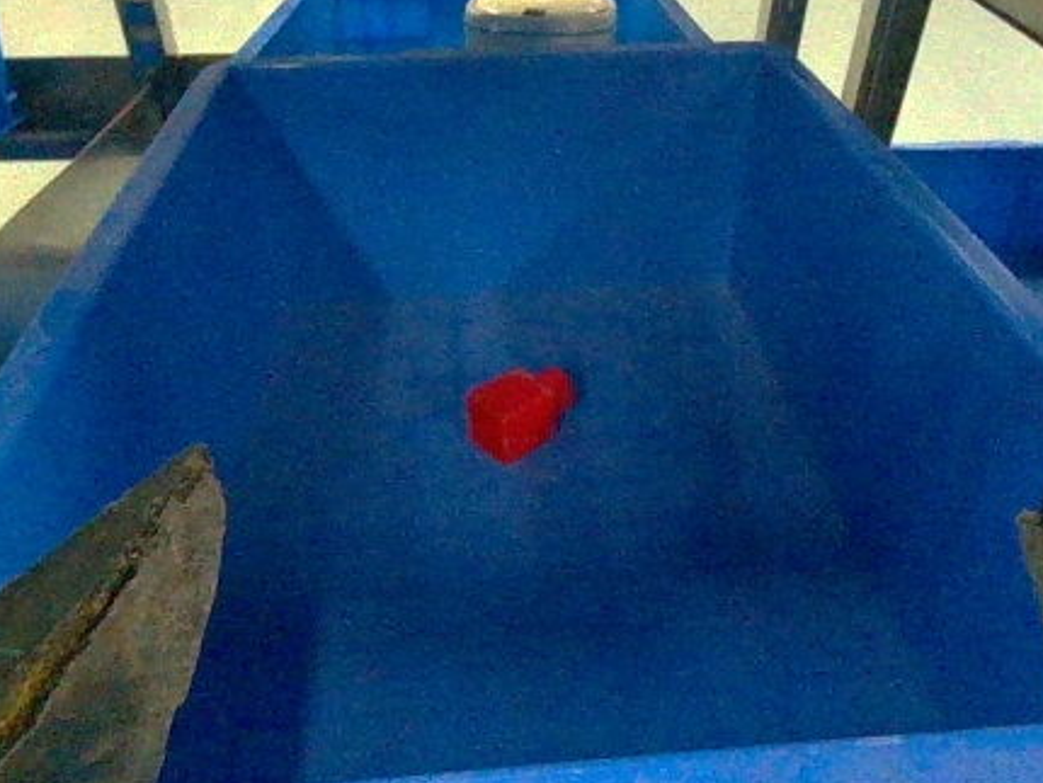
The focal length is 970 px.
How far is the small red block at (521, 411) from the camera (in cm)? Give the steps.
Real span ~ 6.7 cm
Edges: (469, 438), (575, 384)
Span in pixels = sqrt((575 - 469)**2 + (438 - 384)**2) = 119 px
Distance = focal length * real span / span in pixels = 970 * 6.7 / 119 = 54.6 cm
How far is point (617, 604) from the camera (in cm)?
44.6
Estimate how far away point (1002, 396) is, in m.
0.343
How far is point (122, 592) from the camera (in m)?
0.078
